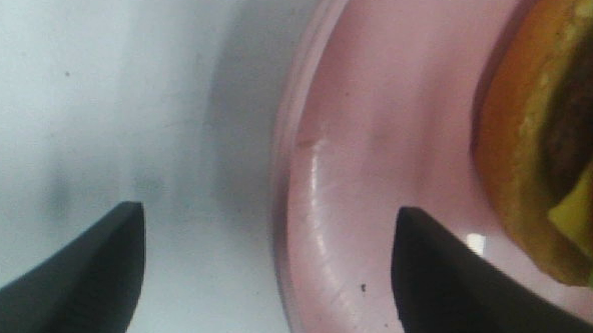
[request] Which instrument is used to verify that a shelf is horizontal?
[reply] A spirit level
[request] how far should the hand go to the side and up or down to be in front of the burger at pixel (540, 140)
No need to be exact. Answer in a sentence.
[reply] 0.07 meters right and 0.02 meters up should do it.
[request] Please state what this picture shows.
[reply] The picture shows two dark gripper fingers above a pale surface and a pink plate holding a burger-like item.
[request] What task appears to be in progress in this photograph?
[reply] A gripper appears to be positioned over a plate, possibly to handle the burger-like item or to have just placed it there.
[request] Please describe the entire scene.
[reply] A pink plate with a rounded rim rests on a pale grey surface, and a burger-like item with an orange-brown outer part, a dark middle and a yellow piece is partly visible at the right. Two dark, blurred gripper fingers extend into view from the bottom of the photograph.
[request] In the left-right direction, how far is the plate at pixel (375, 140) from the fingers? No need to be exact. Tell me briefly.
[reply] Approximately 0.03 meters right.
